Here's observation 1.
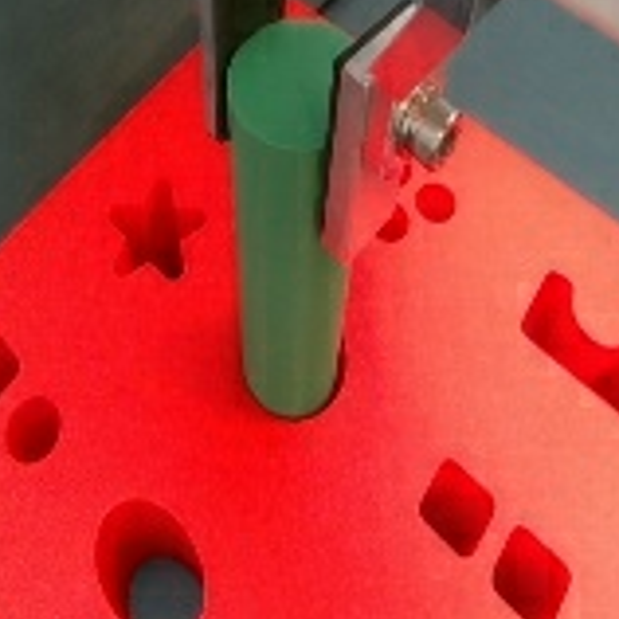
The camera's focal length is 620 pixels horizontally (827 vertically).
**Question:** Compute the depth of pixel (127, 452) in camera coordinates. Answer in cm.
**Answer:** The camera is 19.2 cm from pixel (127, 452).

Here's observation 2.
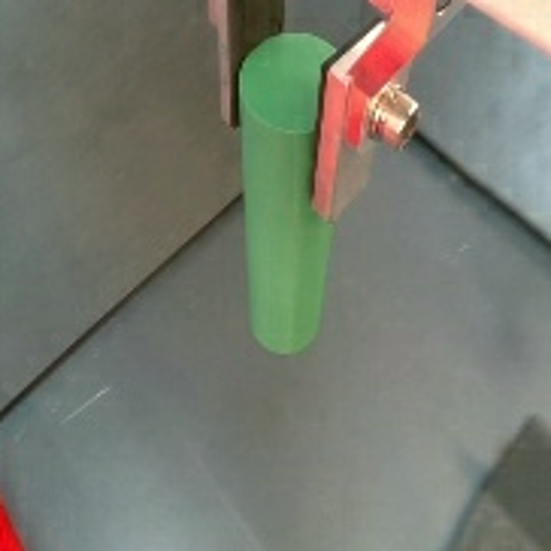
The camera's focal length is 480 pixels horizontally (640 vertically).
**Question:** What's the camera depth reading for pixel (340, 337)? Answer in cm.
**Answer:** The camera is 30.4 cm from pixel (340, 337).

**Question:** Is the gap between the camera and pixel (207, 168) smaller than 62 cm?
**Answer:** Yes.

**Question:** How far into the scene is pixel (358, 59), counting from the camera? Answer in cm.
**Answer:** I'd estimate 11.0 cm.

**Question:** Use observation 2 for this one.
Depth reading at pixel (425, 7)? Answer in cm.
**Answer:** It's about 9.3 cm away.

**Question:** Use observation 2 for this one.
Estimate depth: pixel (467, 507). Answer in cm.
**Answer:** Roughly 26.5 cm.

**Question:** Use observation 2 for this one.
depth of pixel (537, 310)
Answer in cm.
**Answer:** Roughly 32.1 cm from the viewpoint.

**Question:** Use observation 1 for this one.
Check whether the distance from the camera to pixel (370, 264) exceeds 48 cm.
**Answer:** No.

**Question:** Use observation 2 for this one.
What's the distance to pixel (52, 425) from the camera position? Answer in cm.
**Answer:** Around 26.8 cm.

